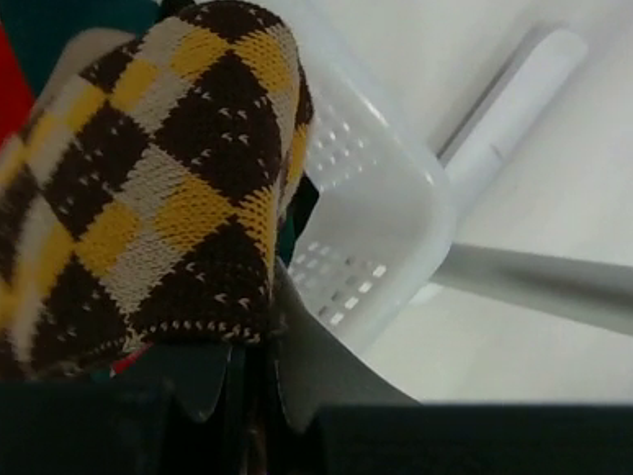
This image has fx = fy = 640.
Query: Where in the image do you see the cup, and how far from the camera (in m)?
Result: no cup in view
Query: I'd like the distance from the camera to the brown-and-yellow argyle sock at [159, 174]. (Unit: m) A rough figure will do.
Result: 0.11
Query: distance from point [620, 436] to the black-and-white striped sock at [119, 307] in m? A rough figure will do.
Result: no black-and-white striped sock in view
